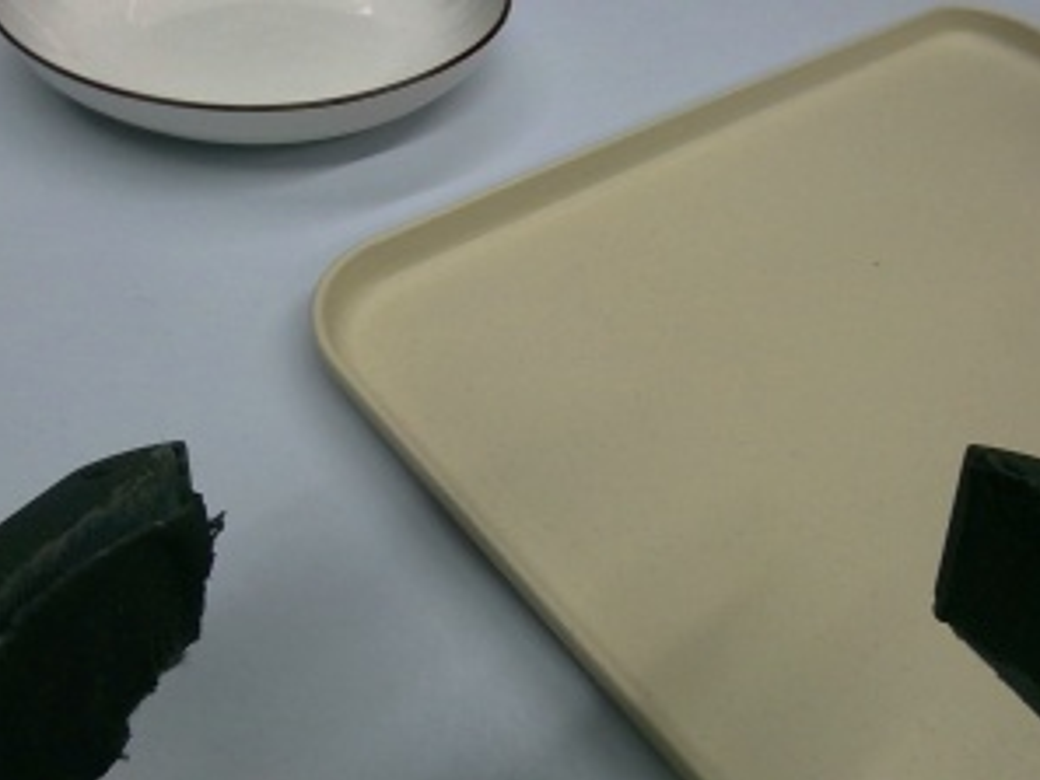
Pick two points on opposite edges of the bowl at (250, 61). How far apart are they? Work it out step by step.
Physical size ≈ 13.1 cm
Edges: (36, 73), (463, 73)
Size in the image = 463 − 36 = 427 px
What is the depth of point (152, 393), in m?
0.192
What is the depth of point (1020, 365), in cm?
22.7
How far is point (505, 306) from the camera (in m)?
0.219
